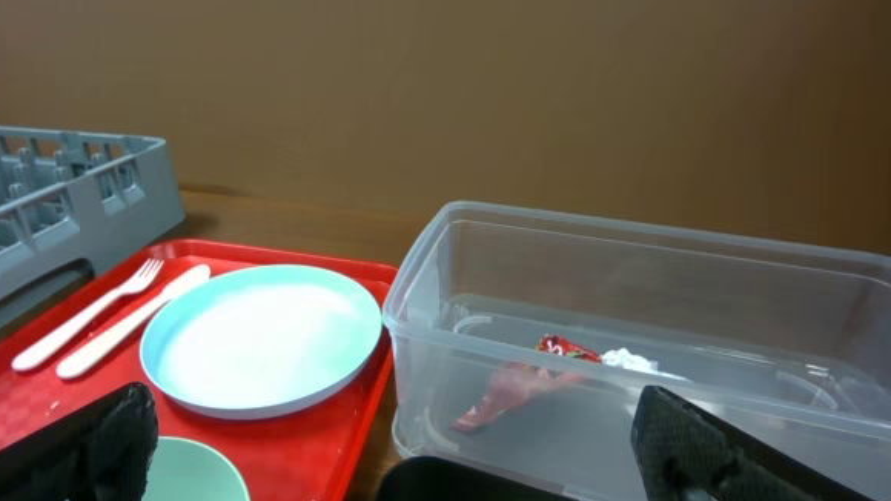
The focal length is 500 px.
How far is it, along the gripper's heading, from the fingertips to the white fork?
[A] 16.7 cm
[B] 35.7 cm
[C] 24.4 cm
C

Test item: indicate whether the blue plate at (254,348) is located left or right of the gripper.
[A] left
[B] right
A

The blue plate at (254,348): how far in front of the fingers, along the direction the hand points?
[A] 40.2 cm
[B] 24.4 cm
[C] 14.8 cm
B

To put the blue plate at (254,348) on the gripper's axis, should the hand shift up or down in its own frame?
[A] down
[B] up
A

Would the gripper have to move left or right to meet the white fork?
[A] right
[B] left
B

